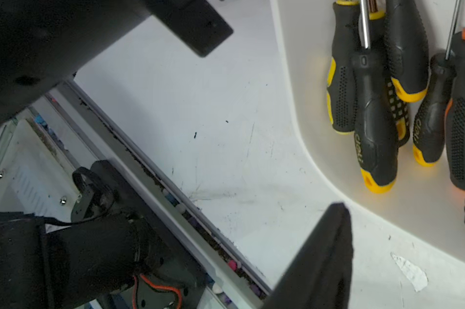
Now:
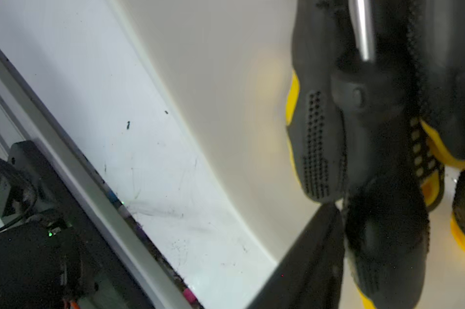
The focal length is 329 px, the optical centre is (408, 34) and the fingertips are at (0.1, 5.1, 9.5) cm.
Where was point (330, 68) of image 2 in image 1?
[350, 53]
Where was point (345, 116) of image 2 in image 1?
[357, 74]
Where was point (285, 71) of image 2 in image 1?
[327, 60]
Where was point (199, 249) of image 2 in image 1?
[246, 217]
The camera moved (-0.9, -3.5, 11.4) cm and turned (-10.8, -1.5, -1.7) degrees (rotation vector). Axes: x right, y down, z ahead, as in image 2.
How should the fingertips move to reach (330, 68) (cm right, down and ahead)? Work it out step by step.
Same point in image 1: (350, 53)
Lens distortion: small
Without the rotation = (350, 53) rotated by (10.8, 1.5, 1.7) degrees = (359, -11)
Parallax in y = -11 - 68 = -79 px
Pixels from centre = -11 - 34 = -45 px
Depth = (focal length × move down - pixels from centre × move ahead) / parallax = (329 × (-3.5) - (-45) × 11.4) / (-79) = (-1151.5 - (-513)) / (-79) = -638.5 / (-79) = 8.1 cm
Right of the camera = (x - centre x) × depth / focal length = (330 - 408) × 8.1 / 329 = -1.9 cm
Down from the camera = (y - centre y) × depth / focal length = (68 - 34) × 8.1 / 329 = 0.8 cm
Offset = (right, down, depth) - fingertips = (-1.9, 0.8, 8.1) - (0.1, 5.1, 9.5) = (-2.0, -4.3, -1.4) cm
Would closing now pinch that exact spot? no
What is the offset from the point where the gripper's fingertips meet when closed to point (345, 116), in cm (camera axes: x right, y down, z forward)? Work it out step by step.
Same point in image 1: (357, 74)
Lens distortion: small
Without the rotation = (357, 74) rotated by (10.8, 1.5, 1.7) degrees = (366, 10)
Parallax in y = 10 - 116 = -106 px
Pixels from centre = 10 - 34 = -24 px
Depth = (focal length × move down - pixels from centre × move ahead) / parallax = (329 × (-3.5) - (-24) × 11.4) / (-106) = (-1151.5 - (-273.6)) / (-106) = -877.9 / (-106) = 8.3 cm
Right of the camera ≈ -1.6 cm
Down from the camera ≈ 1.9 cm
Offset = (right, down, depth) - fingertips = (-1.6, 1.9, 8.3) - (0.1, 5.1, 9.5) = (-1.7, -3.2, -1.2) cm
Would closing now pinch that exact spot? no
